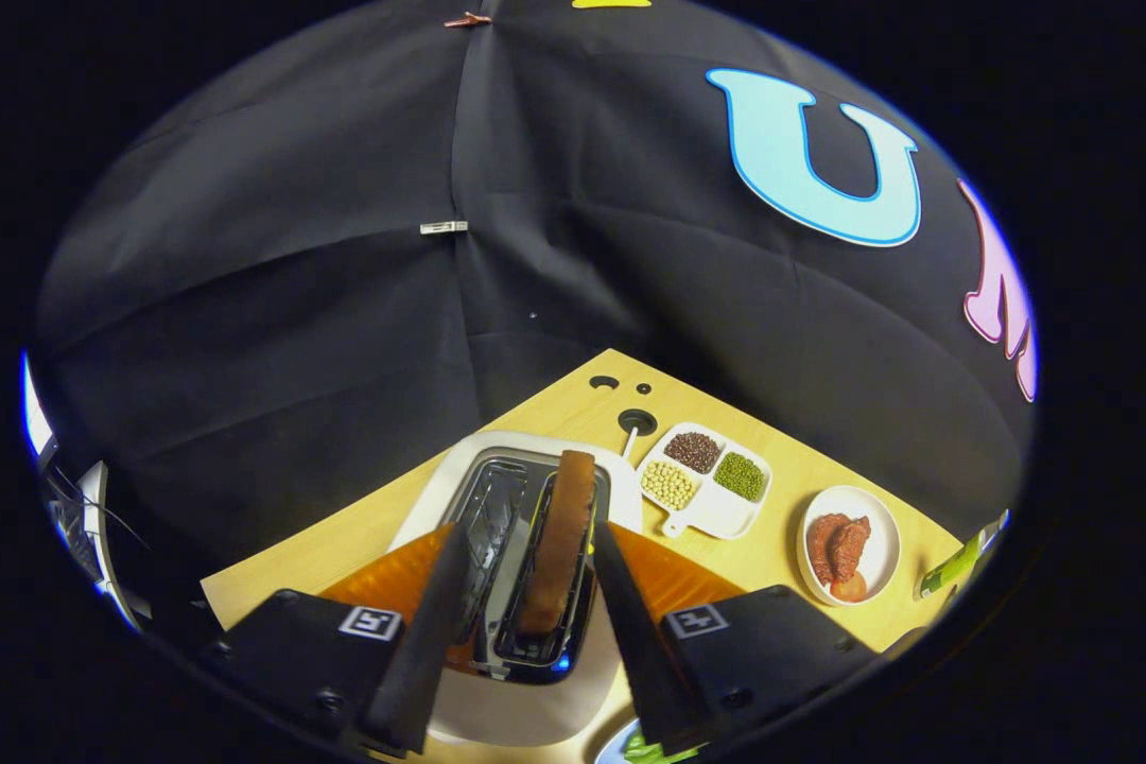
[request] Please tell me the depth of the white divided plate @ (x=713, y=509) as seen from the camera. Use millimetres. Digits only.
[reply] 329
